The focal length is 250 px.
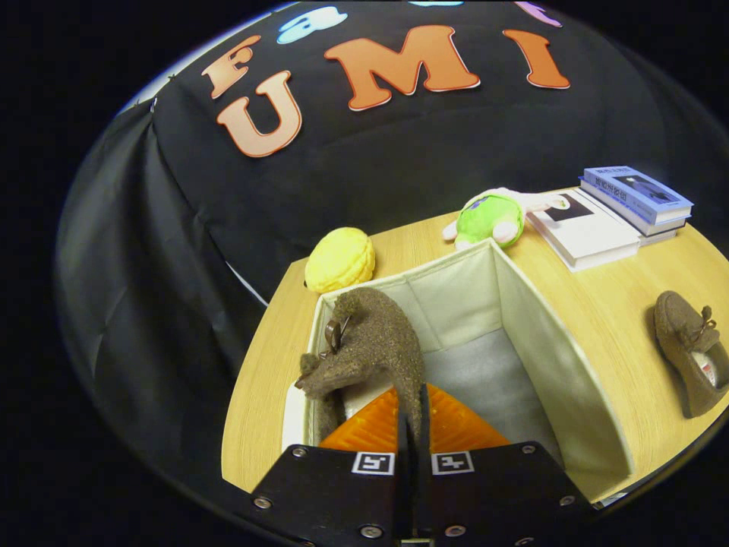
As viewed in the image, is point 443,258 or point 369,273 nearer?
point 443,258

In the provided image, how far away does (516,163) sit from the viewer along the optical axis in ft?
1.837

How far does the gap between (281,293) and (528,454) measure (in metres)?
0.669

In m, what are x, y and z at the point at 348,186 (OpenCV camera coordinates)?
(-0.055, -0.294, 0.699)

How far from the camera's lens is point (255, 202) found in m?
0.763

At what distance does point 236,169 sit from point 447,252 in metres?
0.732

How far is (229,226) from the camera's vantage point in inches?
32.82

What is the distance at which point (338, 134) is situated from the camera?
59.5 centimetres

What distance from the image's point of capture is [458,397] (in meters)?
0.245

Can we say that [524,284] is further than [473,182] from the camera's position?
No

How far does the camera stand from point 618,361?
6.41 inches

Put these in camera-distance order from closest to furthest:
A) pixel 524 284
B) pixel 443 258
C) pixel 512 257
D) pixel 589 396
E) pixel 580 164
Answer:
pixel 589 396, pixel 524 284, pixel 443 258, pixel 512 257, pixel 580 164

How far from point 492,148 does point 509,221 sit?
0.389m

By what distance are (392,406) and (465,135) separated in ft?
2.346

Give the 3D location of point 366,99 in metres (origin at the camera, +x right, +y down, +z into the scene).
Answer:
(-0.028, -0.533, 0.513)

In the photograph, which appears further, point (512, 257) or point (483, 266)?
point (512, 257)

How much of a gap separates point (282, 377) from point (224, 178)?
748 mm

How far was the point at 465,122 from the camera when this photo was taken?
1.691ft

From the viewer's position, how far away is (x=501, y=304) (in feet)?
0.829

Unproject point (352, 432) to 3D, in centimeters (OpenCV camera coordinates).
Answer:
(-0.9, 7.7, 8.6)

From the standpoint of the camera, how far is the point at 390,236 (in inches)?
25.73

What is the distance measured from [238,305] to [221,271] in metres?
0.156

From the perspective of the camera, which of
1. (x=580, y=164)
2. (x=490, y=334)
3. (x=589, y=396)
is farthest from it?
(x=580, y=164)
